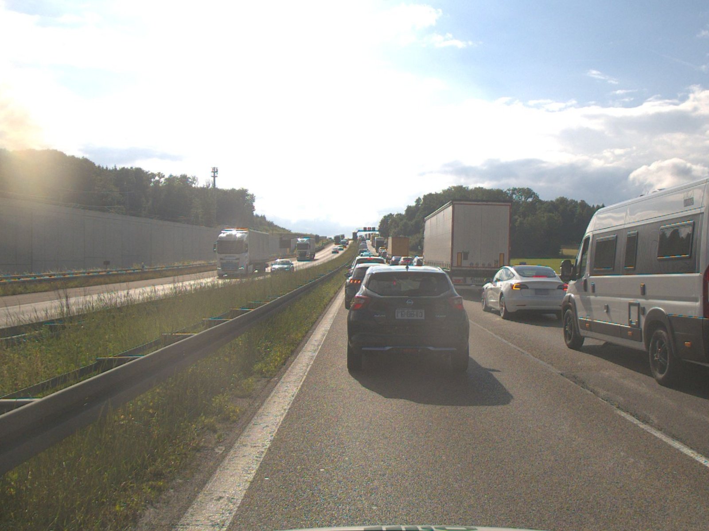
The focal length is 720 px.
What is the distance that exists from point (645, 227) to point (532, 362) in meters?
2.64

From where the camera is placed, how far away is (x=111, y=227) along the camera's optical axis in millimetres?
71122

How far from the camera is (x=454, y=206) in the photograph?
30.2m

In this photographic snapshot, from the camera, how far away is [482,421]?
701cm

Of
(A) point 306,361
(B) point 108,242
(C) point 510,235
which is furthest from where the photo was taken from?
(B) point 108,242

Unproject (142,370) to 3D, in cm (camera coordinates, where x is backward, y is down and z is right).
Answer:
(-579, 80, -169)

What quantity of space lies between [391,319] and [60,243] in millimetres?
55387

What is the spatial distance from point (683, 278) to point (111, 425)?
678 centimetres

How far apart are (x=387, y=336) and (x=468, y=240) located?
21324mm

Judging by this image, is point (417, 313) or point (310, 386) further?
point (417, 313)

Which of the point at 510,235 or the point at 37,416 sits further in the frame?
the point at 510,235

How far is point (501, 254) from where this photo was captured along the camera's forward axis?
3041 centimetres

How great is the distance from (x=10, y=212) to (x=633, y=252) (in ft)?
163

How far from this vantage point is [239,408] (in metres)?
7.30

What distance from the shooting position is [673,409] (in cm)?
746

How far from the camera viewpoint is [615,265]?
10.8 meters

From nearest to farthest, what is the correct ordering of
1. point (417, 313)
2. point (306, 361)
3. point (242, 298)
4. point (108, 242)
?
point (417, 313) < point (306, 361) < point (242, 298) < point (108, 242)

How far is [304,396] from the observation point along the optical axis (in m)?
8.15

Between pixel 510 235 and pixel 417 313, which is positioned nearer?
pixel 417 313

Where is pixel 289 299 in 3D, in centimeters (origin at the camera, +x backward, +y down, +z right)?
(-1757, 79, -159)

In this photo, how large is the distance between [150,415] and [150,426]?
0.28 ft

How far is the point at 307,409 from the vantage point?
24.4ft

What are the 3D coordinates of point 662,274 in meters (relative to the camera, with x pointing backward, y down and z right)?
(-9.13, 0.11, 4.00)
